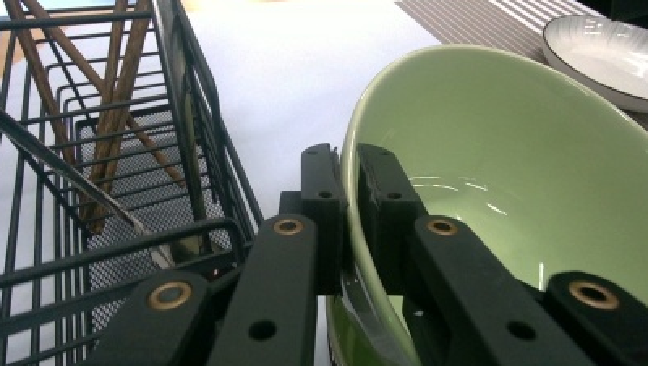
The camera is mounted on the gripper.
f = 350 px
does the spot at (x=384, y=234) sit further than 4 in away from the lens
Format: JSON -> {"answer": false}
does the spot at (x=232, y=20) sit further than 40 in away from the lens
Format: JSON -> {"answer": false}
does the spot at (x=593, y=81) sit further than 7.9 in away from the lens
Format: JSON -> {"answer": true}
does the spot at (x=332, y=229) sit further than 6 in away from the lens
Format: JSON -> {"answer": false}
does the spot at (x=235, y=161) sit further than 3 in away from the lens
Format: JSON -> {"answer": true}
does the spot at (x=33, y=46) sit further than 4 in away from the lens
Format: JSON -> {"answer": true}
